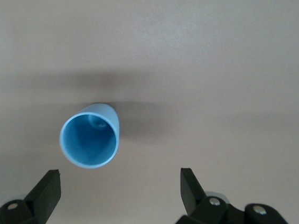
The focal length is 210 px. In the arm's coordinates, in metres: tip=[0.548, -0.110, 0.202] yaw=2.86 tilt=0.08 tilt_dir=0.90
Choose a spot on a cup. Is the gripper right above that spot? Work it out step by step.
Cup: pixel (90, 134)
Spot straight below the gripper: (130, 109)
Gap right in the picture ≈ -0.069 m
Gap up in the picture ≈ -0.040 m
Picture right, in the arm's axes = (cos(yaw), sin(yaw)) = (cos(2.86), sin(2.86)) = (-0.961, 0.278)
Picture up, in the arm's axes = (-sin(yaw), cos(yaw)) = (-0.278, -0.961)
Move = gap right · picture right + gap up · picture up = -0.069 · (-0.961, 0.278) + (-0.040) · (-0.278, -0.961) = (0.077, 0.019) m
Goal = tip + move = (0.548, -0.110) + (0.077, 0.019) = (0.625, -0.091) m
Length of the move = √(0.077² + 0.019²) = 0.079 m
Lined up (within 0.02 m)? 0.079 ≥ 0.02, so no
